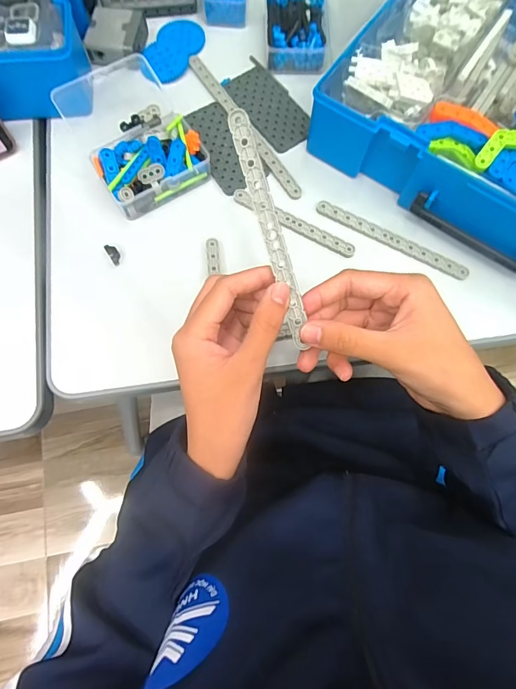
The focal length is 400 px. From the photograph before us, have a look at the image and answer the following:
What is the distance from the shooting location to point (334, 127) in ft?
1.172

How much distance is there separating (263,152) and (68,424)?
78.6cm

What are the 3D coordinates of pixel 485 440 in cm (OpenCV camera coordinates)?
(14.6, 6.2, 25.8)

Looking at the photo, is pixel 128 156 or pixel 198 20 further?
pixel 198 20

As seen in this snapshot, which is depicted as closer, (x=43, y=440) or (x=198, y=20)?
(x=198, y=20)

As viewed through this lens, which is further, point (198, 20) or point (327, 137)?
point (198, 20)

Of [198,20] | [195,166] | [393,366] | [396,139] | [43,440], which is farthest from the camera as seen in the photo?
[43,440]

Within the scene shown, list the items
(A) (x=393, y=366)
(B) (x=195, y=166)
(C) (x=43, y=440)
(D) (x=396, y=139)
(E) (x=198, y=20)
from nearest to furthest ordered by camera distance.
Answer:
1. (A) (x=393, y=366)
2. (D) (x=396, y=139)
3. (B) (x=195, y=166)
4. (E) (x=198, y=20)
5. (C) (x=43, y=440)

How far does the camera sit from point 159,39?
16.82 inches

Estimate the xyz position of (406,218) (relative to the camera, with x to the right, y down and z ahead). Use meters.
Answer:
(0.140, -0.118, 0.378)

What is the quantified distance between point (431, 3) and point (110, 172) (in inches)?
13.76

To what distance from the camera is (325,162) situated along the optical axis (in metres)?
0.393

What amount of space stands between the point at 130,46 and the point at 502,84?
35.3 centimetres

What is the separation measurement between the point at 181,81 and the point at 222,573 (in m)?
0.450

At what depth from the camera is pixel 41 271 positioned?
1.167ft

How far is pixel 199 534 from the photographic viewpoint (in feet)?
0.841

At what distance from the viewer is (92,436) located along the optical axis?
3.055 ft

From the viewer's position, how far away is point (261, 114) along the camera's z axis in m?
0.405

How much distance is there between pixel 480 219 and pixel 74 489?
3.048 feet

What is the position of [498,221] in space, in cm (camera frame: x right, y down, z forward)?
(19.8, -10.2, 33.0)

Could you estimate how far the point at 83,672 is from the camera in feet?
0.880

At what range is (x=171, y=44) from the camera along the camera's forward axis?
422mm

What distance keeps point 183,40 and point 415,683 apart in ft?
1.846
